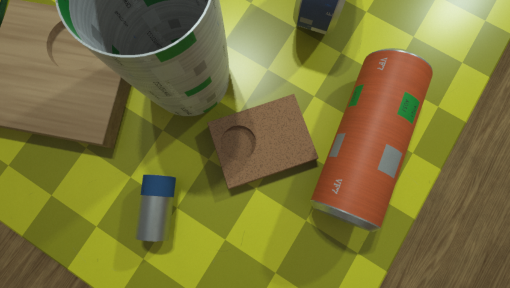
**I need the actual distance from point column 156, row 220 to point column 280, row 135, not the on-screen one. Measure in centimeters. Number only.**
11.9

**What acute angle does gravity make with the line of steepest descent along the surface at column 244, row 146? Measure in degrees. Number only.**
90

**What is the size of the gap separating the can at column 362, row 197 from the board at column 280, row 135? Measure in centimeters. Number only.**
0.7

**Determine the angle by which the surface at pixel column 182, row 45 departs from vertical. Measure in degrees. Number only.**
0

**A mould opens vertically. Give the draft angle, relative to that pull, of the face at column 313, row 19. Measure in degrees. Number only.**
3

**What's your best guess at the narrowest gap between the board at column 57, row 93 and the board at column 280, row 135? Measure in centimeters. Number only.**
7.9

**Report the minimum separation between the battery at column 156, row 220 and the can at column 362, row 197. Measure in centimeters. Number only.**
10.9

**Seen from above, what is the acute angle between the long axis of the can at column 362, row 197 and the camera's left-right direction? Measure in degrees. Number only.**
67

